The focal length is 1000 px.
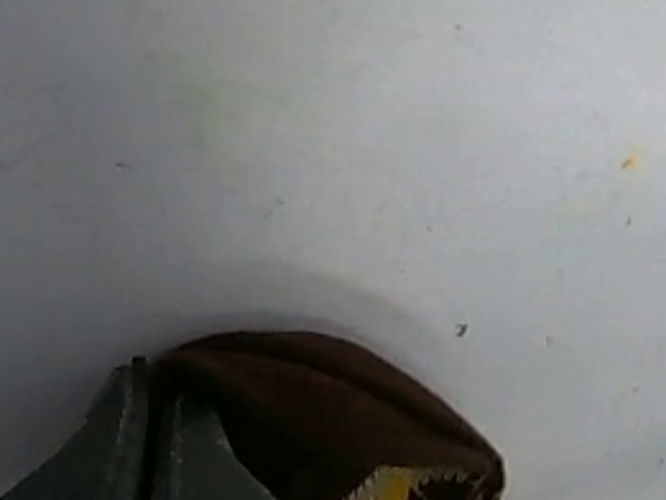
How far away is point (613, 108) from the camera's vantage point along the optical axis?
18.2cm

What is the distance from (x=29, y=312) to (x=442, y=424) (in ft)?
0.24

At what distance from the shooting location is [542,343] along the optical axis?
0.20 m

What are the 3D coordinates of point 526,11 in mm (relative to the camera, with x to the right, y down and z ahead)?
(30, -37, 161)

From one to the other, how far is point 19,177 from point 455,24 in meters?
0.07

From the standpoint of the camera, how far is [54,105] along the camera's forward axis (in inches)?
4.86

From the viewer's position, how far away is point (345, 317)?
0.17 m

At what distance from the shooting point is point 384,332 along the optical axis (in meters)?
0.18

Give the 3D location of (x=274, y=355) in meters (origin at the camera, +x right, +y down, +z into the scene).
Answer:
(-0.009, 0.017, 0.156)

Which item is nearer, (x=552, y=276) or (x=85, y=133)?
(x=85, y=133)

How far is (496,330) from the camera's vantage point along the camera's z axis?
193mm

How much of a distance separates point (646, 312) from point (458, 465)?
6.6 centimetres

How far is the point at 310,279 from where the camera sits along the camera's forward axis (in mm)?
161

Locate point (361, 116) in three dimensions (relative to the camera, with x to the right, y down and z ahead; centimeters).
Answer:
(0.4, -2.0, 15.2)

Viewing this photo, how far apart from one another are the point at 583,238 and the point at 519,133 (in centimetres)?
3.2

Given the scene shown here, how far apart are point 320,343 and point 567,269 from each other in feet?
0.19

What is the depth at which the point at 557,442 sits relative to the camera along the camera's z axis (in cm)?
22.2

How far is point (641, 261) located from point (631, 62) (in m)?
0.05

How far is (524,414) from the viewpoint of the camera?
210 millimetres
